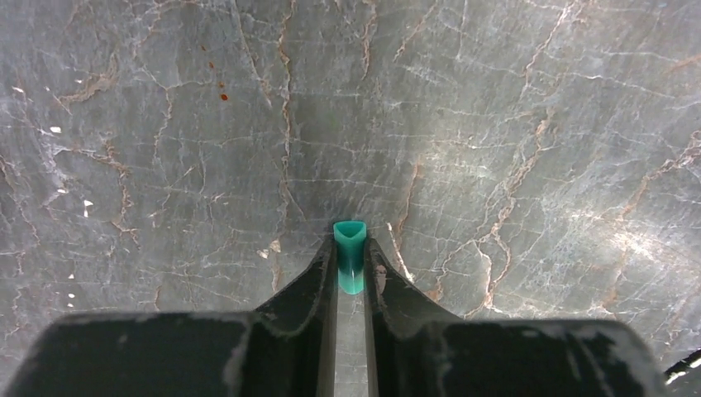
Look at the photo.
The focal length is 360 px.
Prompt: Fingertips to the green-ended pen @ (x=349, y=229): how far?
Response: Distance is 0.9 cm.

